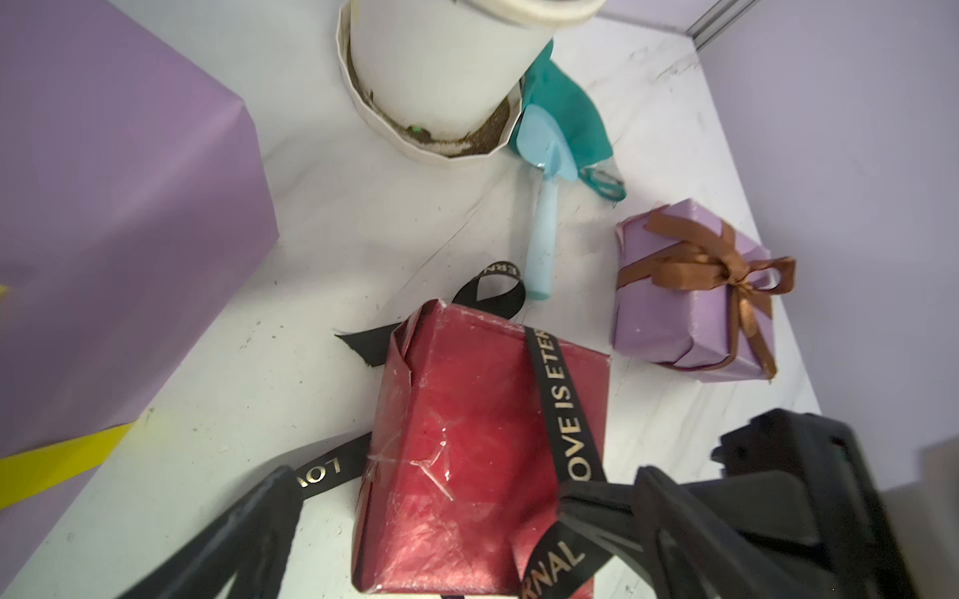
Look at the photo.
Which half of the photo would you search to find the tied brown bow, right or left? Right
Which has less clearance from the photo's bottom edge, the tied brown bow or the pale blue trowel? The tied brown bow
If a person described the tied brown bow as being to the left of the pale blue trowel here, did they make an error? Yes
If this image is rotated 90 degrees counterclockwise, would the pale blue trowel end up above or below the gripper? Above
